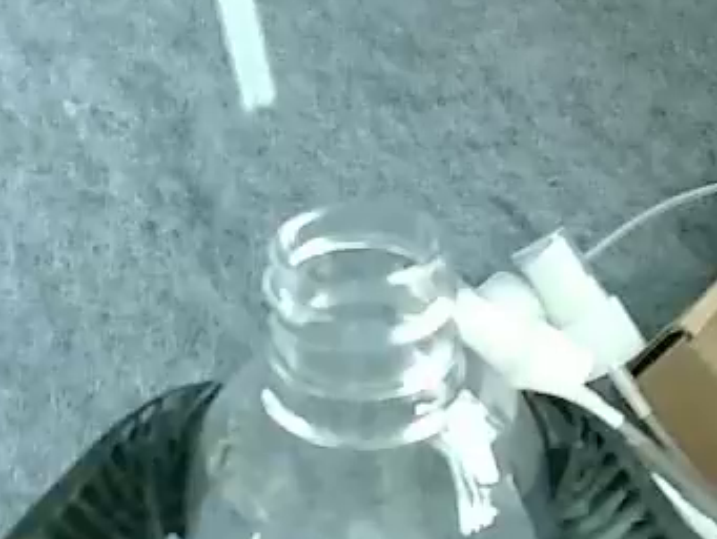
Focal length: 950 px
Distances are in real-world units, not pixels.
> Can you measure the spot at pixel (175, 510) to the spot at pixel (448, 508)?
about 2.9 cm
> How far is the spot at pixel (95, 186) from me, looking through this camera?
about 28.0 cm
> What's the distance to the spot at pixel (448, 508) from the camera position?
about 10.2 cm
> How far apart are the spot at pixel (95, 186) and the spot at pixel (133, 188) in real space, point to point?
about 1.1 cm
